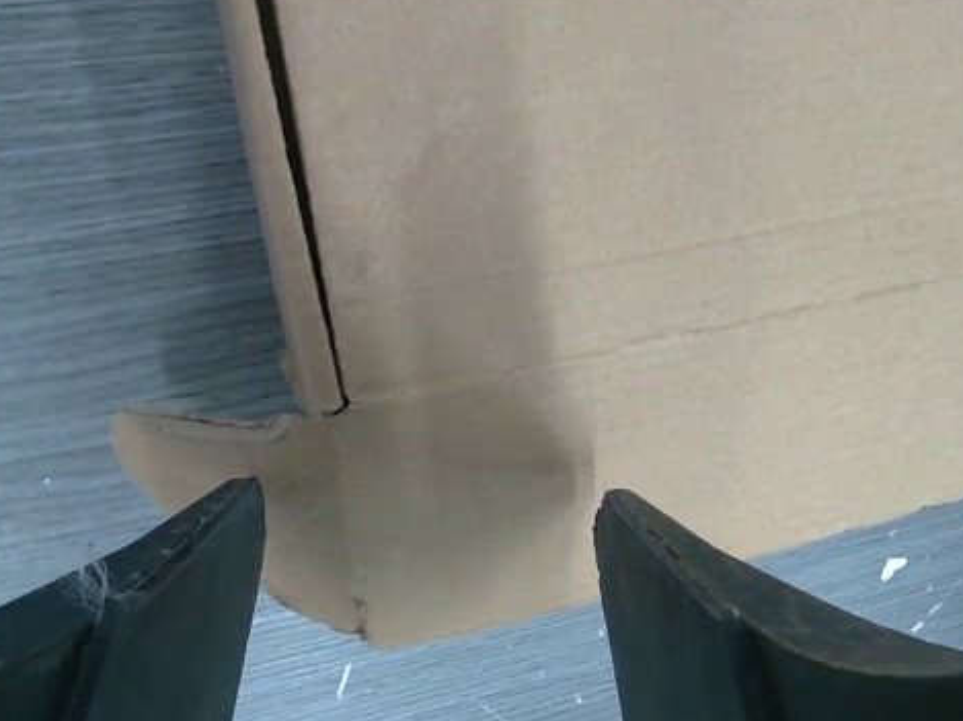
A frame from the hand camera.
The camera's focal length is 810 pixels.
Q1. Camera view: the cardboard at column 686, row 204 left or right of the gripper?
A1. right

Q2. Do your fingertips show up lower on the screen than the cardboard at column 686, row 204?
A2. yes

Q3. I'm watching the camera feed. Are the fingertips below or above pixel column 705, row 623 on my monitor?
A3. above

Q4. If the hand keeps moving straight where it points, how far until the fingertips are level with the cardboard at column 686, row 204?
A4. about 0.037 m

